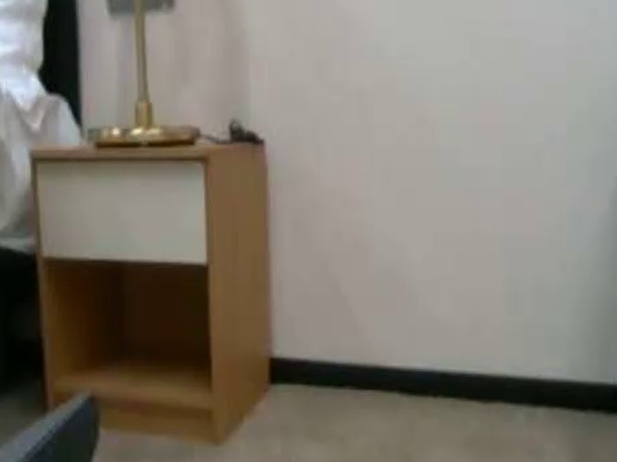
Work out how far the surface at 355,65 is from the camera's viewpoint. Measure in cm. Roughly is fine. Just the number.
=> 144
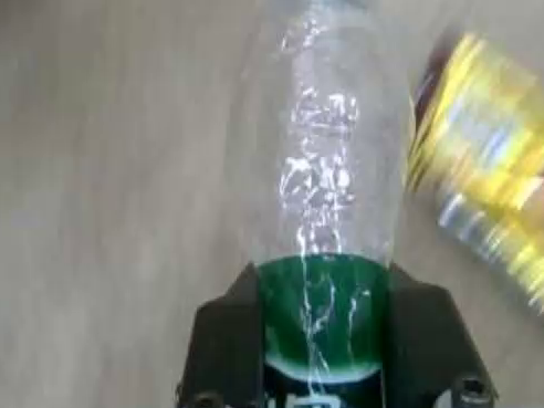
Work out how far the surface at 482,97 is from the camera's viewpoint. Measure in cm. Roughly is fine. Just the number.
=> 25
